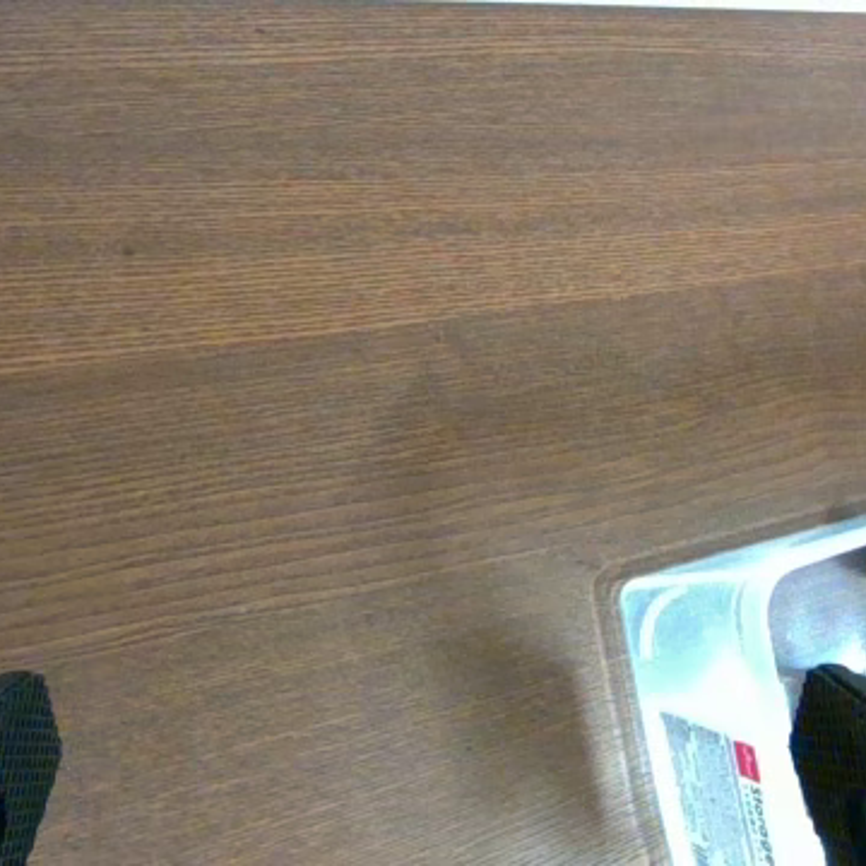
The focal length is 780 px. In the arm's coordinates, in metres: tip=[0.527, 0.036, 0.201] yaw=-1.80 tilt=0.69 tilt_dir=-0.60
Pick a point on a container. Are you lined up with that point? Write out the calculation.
Container: pixel (669, 631)
Going straight down, the gripper lands at: (263, 620)
Offset right in the image ≈ 0.151 m
Offset up in the image ≈ -0.003 m
Image right, in the arm's axes = (cos(yaw), sin(yaw)) = (cos(-1.80), sin(-1.80)) = (-0.227, -0.974)
Image up, in the arm's axes = (-sin(yaw), cos(yaw)) = (0.974, -0.227)
Move = offset right × image right + offset up × image up = 0.151 × (-0.227, -0.974) + (-0.003) × (0.974, -0.227) = (-0.037, -0.146) m
Target = tip + move = (0.527, 0.036) + (-0.037, -0.146) = (0.490, -0.110) m
Distance to move = √((-0.037)² + (-0.146)²) = 0.151 m
Lined up (within 0.02 m)? 0.151 ≥ 0.02, so no
